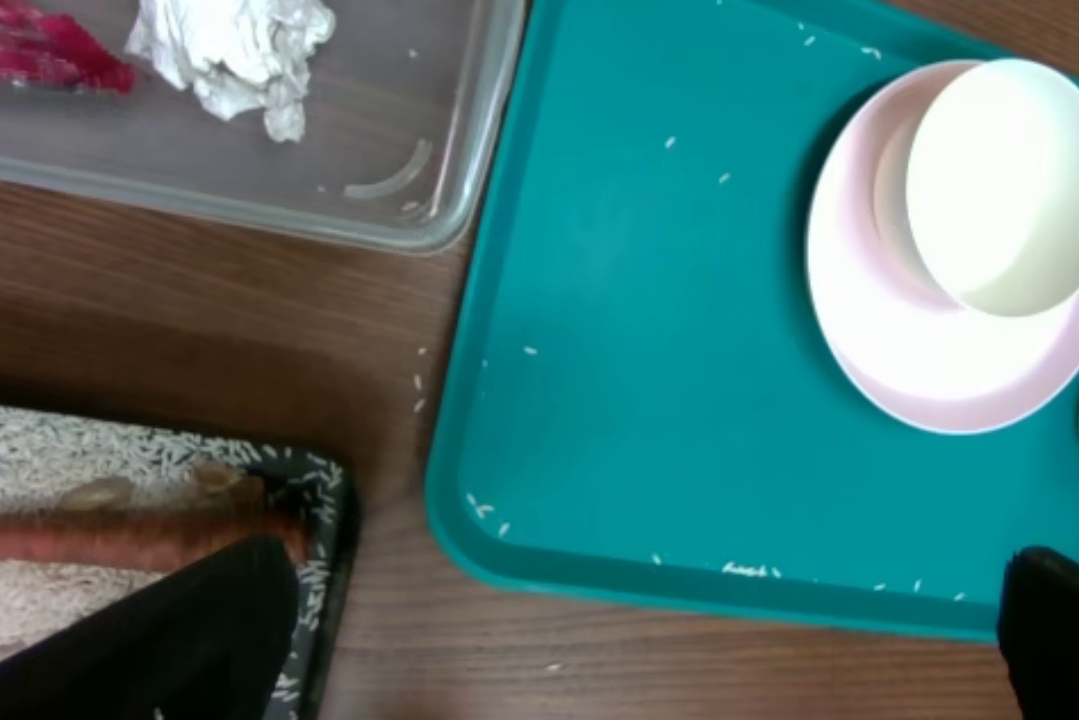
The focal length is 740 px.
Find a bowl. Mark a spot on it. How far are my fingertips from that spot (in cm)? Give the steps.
Where the fingertips would meet: at (643, 574), depth ≈ 9.5 cm
Bowl: at (1009, 158), depth ≈ 38.5 cm
Forward = object depth - fingertip depth = 38.5 - 9.5 = 29.0 cm
Right of the fingertips ≈ 18.8 cm
Down from the fingertips ≈ -11.4 cm
Total distance = sqrt(forward^2 + right^2 + down^2) = sqrt(29.0^2 + 18.8^2 + (-11.4)^2) = 36.4 cm
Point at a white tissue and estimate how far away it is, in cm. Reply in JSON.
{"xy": [235, 21], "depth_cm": 25.6}
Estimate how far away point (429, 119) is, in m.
0.313
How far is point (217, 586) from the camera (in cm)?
7.9
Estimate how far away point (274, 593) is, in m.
0.091
